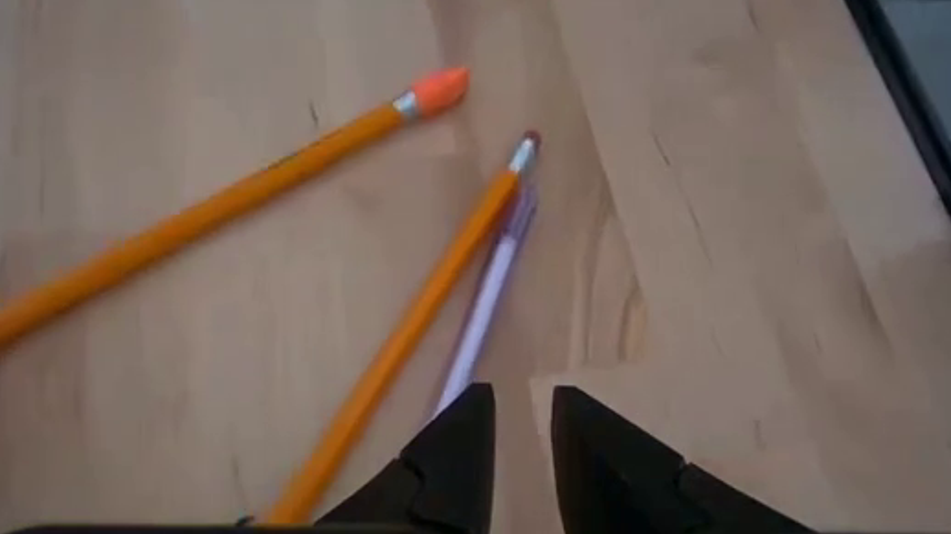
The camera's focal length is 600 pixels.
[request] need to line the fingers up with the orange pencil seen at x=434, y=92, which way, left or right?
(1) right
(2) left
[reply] 2
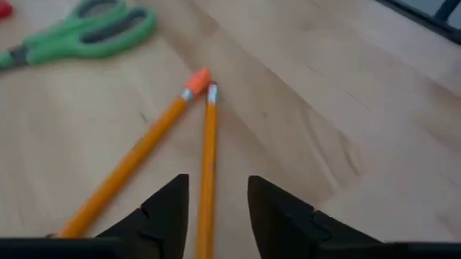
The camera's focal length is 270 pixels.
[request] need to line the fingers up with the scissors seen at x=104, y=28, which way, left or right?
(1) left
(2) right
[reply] 1
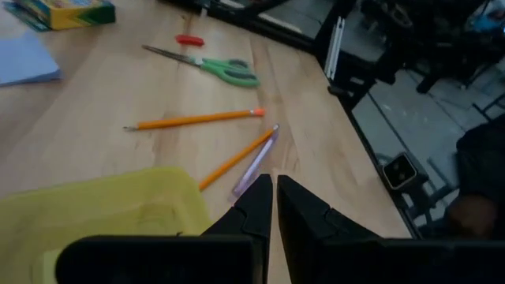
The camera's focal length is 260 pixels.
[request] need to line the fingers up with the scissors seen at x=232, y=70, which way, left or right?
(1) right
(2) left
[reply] 2
